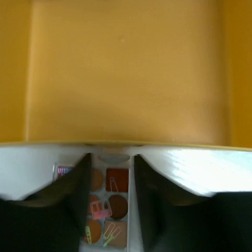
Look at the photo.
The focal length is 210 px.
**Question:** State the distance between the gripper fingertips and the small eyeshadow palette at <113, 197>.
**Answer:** About 35 mm.

